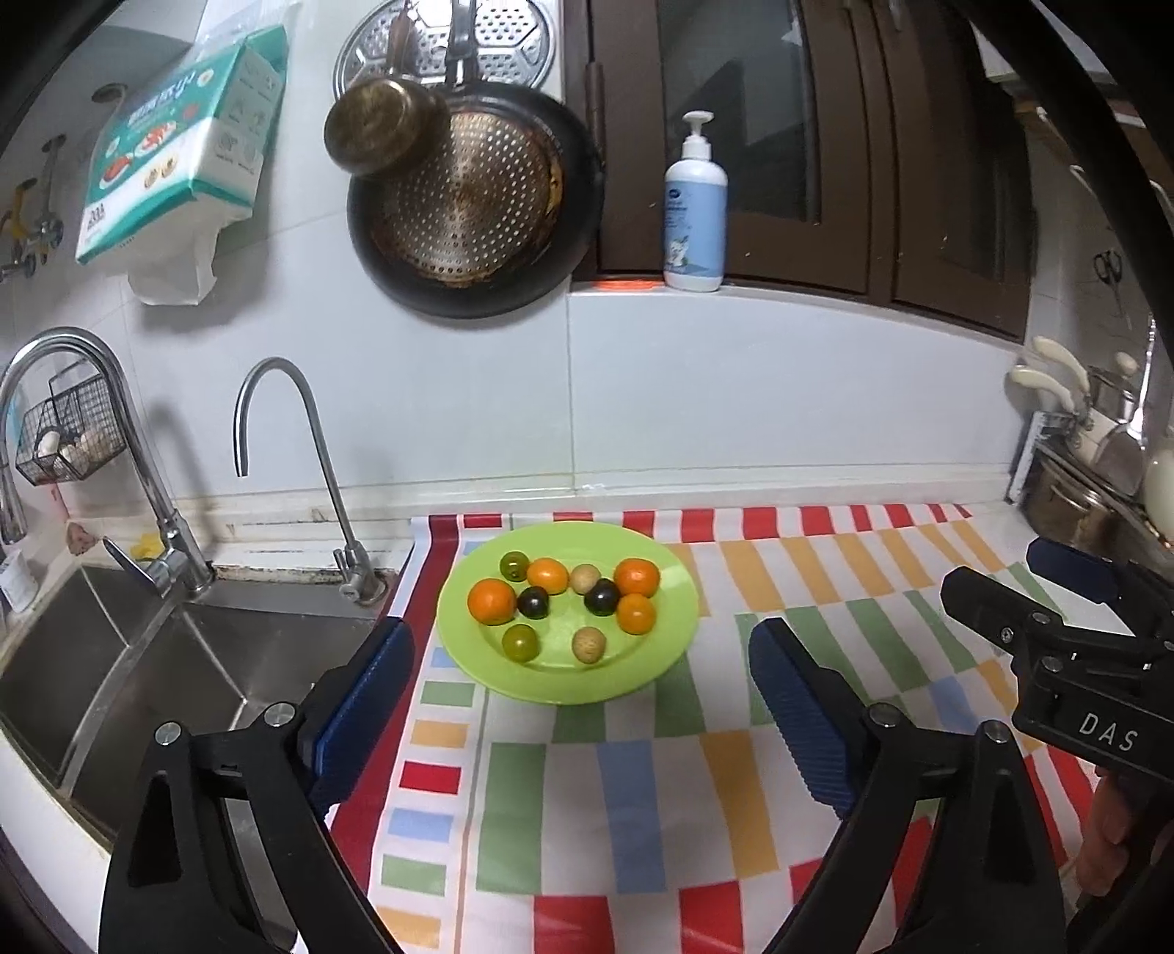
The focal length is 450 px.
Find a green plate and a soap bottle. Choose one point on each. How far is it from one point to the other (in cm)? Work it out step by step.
Green plate: at (660, 646), depth ≈ 32.6 cm
Soap bottle: at (695, 212), depth ≈ 34.5 cm
Gap across the image ≈ 37.8 cm
Depth gap = 34.5 − 32.6 = 1.9 cm
Distance = √(gap across the image² + depth gap²) = √(37.8² + 1.9²) = 37.8 cm
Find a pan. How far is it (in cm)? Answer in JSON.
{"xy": [468, 212], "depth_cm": 29.8}
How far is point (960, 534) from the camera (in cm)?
43.9
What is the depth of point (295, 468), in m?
0.451
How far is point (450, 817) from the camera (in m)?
0.219
